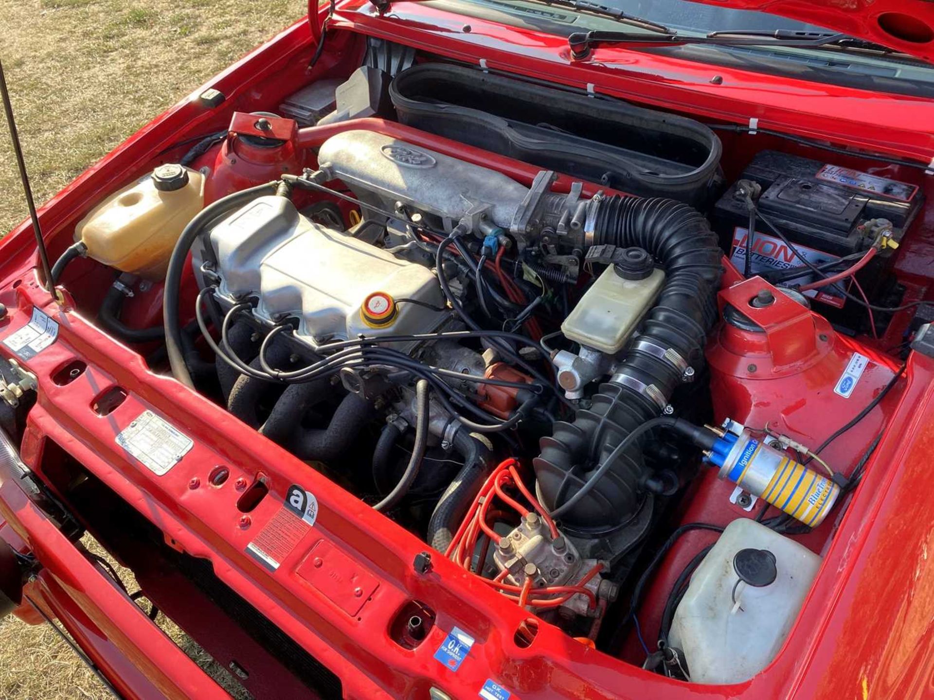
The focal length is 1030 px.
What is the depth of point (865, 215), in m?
1.291
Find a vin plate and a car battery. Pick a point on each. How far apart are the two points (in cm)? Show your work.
Vin plate: at (154, 443), depth ≈ 126.0 cm
Car battery: at (819, 227), depth ≈ 129.3 cm
Gap in the image plane ≈ 86.9 cm
Depth gap = 129.3 − 126.0 = 3.3 cm
Straight-line distance = √(gap in the image plane² + depth gap²) = √(86.9² + 3.3²) = 87.0 cm
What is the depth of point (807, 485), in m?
1.094
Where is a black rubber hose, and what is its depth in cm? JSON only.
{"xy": [638, 367], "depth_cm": 117.3}
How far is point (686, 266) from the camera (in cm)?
122.9
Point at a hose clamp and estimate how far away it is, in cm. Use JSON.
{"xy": [666, 357], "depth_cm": 117.0}
